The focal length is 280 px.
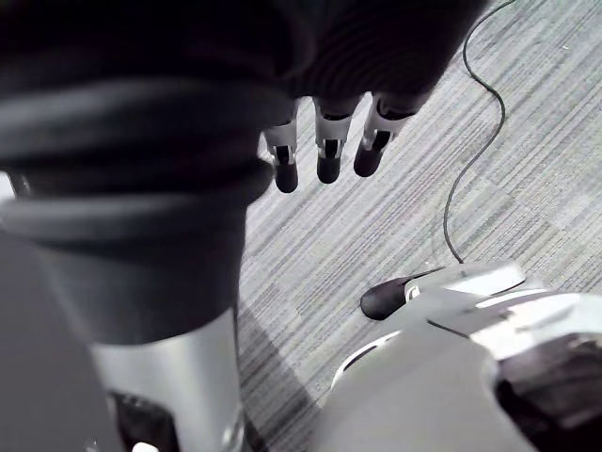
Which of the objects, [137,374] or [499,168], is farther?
[499,168]

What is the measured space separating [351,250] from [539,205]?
1.196 feet

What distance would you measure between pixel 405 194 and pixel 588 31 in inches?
18.98

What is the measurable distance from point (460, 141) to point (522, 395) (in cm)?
65.6

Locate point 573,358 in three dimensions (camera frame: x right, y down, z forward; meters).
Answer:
(0.085, 0.037, 0.085)

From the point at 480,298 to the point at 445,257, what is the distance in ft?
1.49

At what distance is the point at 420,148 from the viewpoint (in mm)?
647

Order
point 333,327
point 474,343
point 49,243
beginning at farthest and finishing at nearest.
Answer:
point 333,327 > point 474,343 > point 49,243

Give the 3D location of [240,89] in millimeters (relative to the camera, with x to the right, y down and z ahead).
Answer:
(-9, -24, 48)

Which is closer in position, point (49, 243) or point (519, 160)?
point (49, 243)

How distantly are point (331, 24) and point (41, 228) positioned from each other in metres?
0.06

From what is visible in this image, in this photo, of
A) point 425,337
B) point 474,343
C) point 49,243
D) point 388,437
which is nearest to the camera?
point 49,243

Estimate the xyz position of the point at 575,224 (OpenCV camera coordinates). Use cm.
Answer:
(50.9, -2.0, 50.9)

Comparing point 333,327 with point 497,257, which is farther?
point 333,327

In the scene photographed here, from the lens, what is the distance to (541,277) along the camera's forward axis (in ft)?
1.69

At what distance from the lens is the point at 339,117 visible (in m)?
0.12

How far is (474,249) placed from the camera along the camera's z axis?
0.57m

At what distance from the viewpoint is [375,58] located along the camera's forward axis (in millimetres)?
66

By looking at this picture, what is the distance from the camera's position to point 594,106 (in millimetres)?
529

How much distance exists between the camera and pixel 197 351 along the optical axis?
65 mm

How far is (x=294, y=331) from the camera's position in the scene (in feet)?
2.24

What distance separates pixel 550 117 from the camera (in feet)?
1.83

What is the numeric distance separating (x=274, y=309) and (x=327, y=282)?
0.16m
